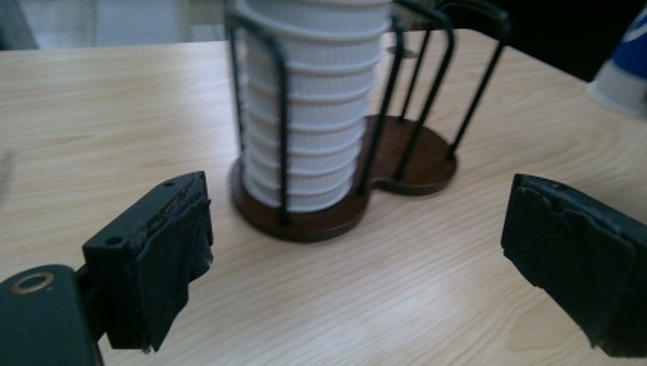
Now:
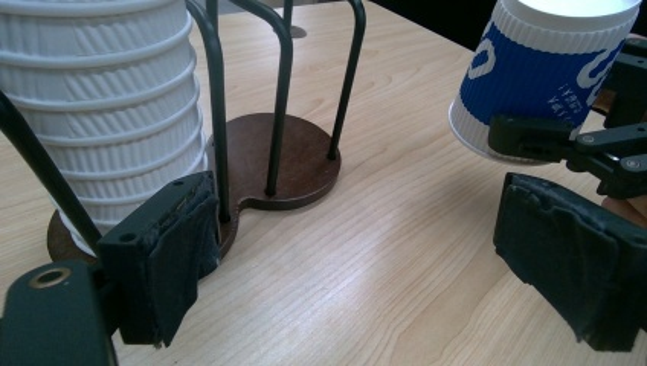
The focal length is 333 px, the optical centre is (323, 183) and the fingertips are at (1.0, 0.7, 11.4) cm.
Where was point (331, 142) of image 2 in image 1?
[452, 145]
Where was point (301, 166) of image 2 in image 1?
[422, 162]
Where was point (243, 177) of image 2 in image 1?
[377, 161]
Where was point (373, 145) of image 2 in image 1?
[484, 155]
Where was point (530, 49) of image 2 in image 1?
out of view
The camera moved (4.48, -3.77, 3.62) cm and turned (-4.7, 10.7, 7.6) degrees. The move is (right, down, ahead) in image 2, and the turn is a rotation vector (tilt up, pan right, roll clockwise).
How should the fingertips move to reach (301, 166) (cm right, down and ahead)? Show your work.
In image 1: (422, 162)
Lens distortion: small
Without the rotation = (422, 162) rotated by (4.7, -10.7, -7.6) degrees = (353, 127)
Disparity in x = 353 - 301 = 52 px
Pixels from centre = 353 - 323 = 30 px
Depth = (focal length · move right - pixels from centre · move ahead) / disparity = (333 · 4.48 - 30 · 3.62) / 52 = (1491.84 - 108.6) / 52 = 1383.24 / 52 = 26.6 cm
Right of the camera = (x - centre x) · depth / focal length = (301 - 323) · 26.6 / 333 = -1.8 cm
Down from the camera = (y - centre y) · depth / focal length = (166 - 183) · 26.6 / 333 = -1.4 cm
From the fingertips = (right, down, depth) - fingertips = (-1.8, -1.4, 26.6) - (1.0, 0.7, 11.4) = (-2.8, -2.1, 15.2) cm
Between the fingers? no
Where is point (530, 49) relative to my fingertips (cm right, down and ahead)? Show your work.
In image 1: out of view, so can't triangulate
Depth ≈ 16.7 cm
Right of the camera = (x - centre x) · depth / focal length = (530 - 323) · 16.7 / 333 = 10.4 cm
Down from the camera = (y - centre y) · depth / focal length = (49 - 183) · 16.7 / 333 = -6.7 cm
From the fingertips = (right, down, depth) - fingertips = (10.4, -6.7, 16.7) - (1.0, 0.7, 11.4) = (9.4, -7.4, 5.3) cm
Between the fingers? no
